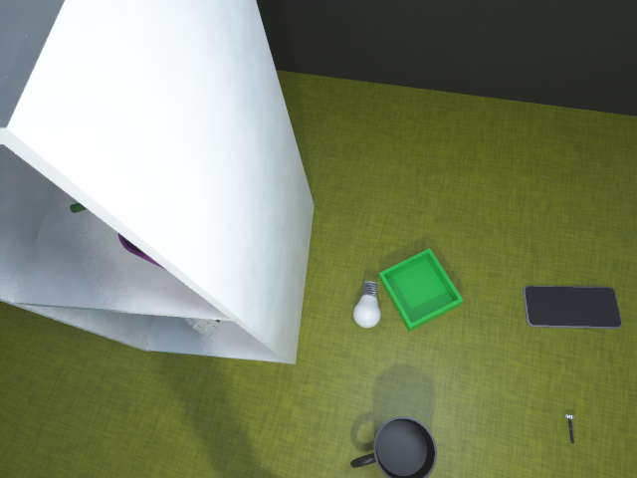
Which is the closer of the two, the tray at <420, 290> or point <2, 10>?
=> Point <2, 10>
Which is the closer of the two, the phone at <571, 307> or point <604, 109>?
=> The phone at <571, 307>
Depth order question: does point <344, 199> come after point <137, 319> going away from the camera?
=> Yes
